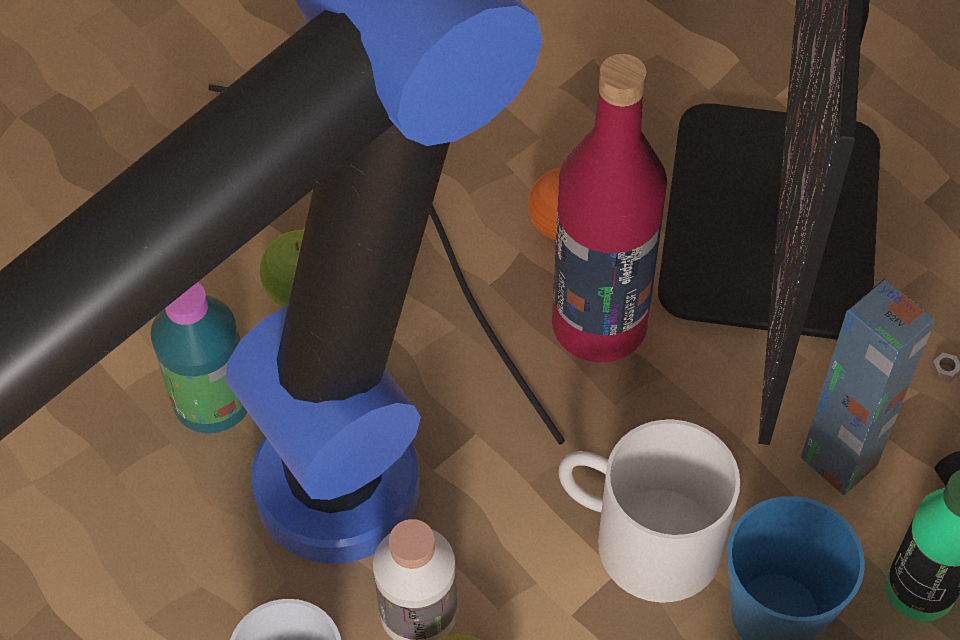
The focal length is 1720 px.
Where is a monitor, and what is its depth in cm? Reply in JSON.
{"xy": [744, 203], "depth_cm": 141.5}
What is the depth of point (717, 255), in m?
1.387
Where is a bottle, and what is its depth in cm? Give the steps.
Pixel: (608, 224)
Opposite edges: (558, 204), (662, 211)
Size in pixels = √((662 - 558)² + (211 - 204)²) = 104 px
Actual size ≈ 7.3 cm
Distance from the camera = focal length × actual size / size in pixels = 1720 × 7.3 / 104 = 120.7 cm
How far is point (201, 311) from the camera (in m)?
1.210
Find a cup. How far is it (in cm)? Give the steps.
Pixel: (791, 569)
Opposite edges: (728, 568), (863, 568)
Size in pixels = 863 - 728 = 135 px
Actual size ≈ 9.3 cm
Distance from the camera = focal length × actual size / size in pixels = 1720 × 9.3 / 135 = 118.5 cm
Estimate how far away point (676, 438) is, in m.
1.212
